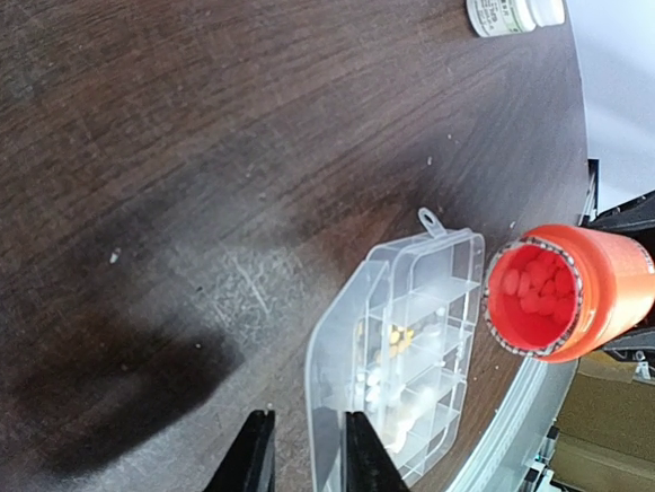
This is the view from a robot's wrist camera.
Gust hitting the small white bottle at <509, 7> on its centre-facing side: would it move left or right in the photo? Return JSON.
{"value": "right"}
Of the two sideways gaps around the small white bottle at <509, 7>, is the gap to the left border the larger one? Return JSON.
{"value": "yes"}
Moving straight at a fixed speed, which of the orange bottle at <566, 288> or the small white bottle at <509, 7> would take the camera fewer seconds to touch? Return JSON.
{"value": "the orange bottle"}
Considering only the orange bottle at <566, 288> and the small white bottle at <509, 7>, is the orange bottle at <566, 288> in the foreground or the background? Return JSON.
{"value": "the foreground"}
